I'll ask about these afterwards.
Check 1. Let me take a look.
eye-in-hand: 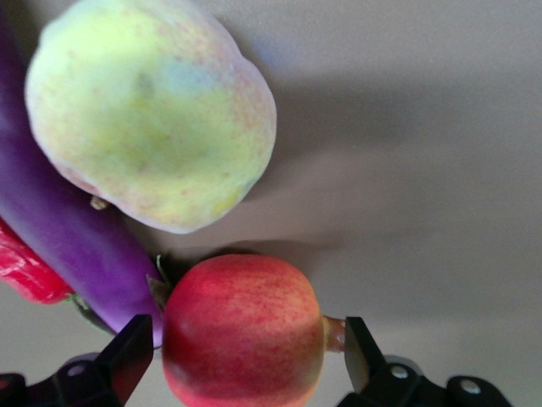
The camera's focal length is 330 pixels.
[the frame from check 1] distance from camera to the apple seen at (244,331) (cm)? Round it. 13 cm
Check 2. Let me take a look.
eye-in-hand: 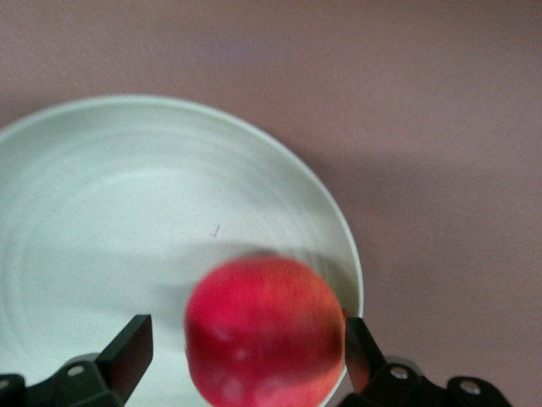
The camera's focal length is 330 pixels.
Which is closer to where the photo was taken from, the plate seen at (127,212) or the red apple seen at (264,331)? The red apple
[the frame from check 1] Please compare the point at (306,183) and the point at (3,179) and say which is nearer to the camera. The point at (3,179)
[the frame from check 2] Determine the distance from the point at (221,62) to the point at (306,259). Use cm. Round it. 12 cm
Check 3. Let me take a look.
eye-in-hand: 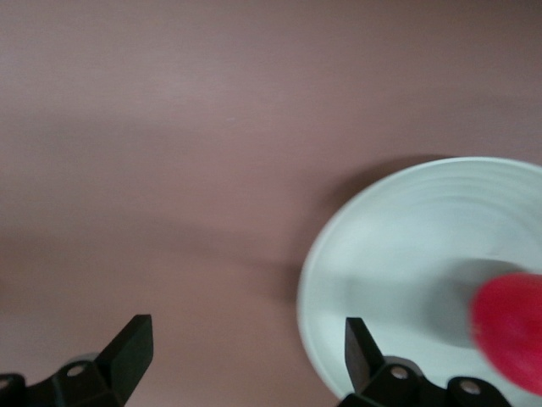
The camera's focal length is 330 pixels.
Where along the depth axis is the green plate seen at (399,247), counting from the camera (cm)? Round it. 25 cm
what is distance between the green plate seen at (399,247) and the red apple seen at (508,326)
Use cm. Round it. 8 cm
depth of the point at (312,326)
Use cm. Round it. 26 cm
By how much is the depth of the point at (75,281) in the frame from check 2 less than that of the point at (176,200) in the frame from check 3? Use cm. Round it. 9 cm
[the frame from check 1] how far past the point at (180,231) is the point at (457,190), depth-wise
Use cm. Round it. 5 cm
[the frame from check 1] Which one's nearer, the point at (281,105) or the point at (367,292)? The point at (281,105)
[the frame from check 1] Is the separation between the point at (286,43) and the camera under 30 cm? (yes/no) Yes
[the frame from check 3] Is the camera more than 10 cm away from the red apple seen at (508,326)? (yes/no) Yes
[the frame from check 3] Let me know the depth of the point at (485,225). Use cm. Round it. 24 cm
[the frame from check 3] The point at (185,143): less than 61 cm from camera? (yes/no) Yes
